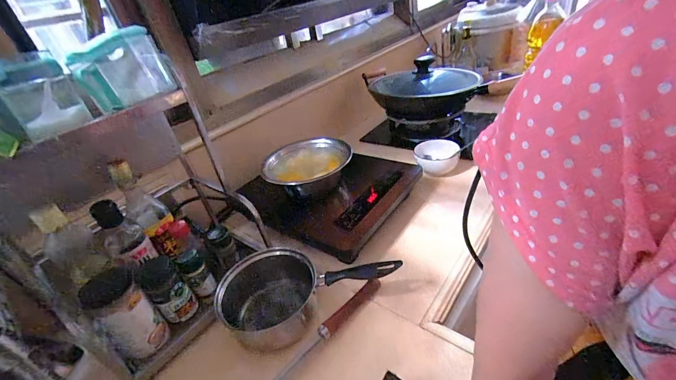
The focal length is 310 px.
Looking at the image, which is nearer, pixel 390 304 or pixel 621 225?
pixel 621 225

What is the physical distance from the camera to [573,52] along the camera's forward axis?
0.147 metres

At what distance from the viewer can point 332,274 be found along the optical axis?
0.490 meters

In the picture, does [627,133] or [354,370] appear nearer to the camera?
[627,133]

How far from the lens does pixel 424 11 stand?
1479 mm

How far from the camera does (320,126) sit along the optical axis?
102.2 centimetres

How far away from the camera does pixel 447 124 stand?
37.80 inches

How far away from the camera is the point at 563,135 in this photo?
15.6 cm

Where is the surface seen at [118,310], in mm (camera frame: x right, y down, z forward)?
(-315, 173, 441)

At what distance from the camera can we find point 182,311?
0.519m

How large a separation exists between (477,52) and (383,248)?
3.418ft

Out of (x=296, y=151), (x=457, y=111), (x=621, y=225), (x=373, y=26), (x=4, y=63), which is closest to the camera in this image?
(x=621, y=225)

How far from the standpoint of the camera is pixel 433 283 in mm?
542

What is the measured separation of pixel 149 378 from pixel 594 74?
2.070ft

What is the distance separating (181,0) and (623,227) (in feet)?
2.791

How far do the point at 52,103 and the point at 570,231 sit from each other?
1.926ft

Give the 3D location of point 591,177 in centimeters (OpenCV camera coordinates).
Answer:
(12.8, -0.6, 15.5)

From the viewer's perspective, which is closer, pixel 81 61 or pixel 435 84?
pixel 81 61

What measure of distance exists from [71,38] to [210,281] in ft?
1.826

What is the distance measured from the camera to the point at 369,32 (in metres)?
1.311

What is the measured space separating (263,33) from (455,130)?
631mm

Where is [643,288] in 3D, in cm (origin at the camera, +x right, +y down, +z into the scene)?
(16.8, 5.4, 16.9)

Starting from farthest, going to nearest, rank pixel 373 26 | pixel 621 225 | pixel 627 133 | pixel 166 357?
pixel 373 26 > pixel 166 357 > pixel 621 225 > pixel 627 133
